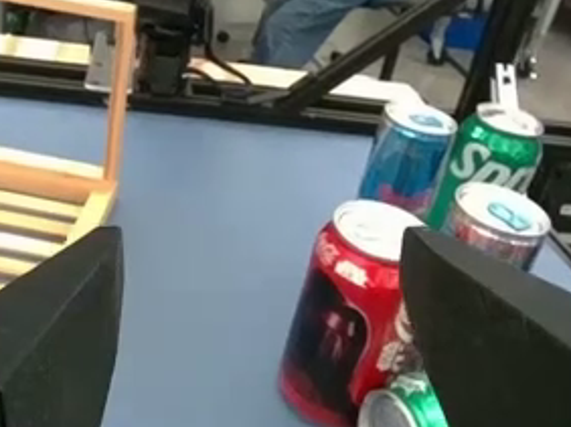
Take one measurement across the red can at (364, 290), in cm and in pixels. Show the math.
Real size ~ 13.2 cm
Endpoints: (326, 426), (389, 204)
Size in the image = sqrt((389 - 326)**2 + (426 - 204)**2) = 231 px
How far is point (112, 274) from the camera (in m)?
0.09
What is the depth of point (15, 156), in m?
0.54
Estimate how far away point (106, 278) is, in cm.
9.1
